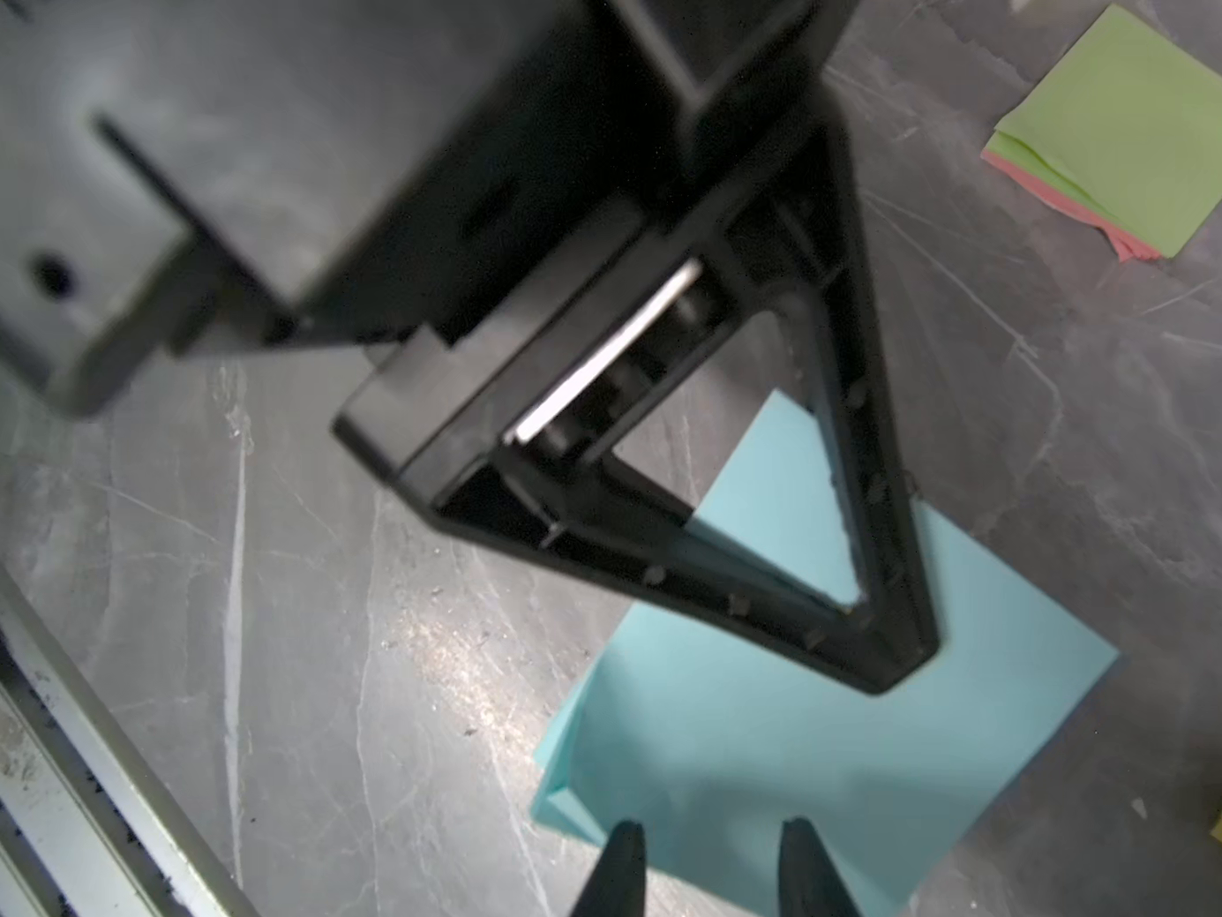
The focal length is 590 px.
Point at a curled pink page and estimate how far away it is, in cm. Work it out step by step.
Location: (1128, 244)
Edges: (982, 158), (1146, 260)
Size in the image = √((1146 - 982)² + (260 - 158)²) = 193 px
Real size ≈ 6.7 cm
Depth = focal length × real size / size in the image = 590 × 6.7 / 193 = 20.5 cm
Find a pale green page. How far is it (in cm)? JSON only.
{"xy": [1140, 130], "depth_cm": 21.6}
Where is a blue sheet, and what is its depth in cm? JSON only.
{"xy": [705, 740], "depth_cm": 10.6}
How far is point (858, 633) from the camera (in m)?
0.099
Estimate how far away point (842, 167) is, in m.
0.069
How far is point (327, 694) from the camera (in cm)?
21.5
